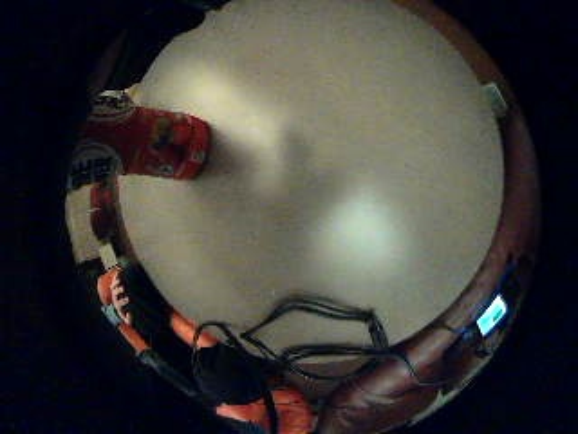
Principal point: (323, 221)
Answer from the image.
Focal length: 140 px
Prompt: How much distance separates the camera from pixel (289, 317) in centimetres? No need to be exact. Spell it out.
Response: Twenty centimetres.

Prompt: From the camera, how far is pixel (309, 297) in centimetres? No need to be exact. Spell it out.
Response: Twenty centimetres.

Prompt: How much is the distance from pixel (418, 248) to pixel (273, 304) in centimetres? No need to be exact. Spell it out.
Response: Twenty-six centimetres.

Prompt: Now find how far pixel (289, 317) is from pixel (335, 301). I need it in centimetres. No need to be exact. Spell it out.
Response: Nine centimetres.

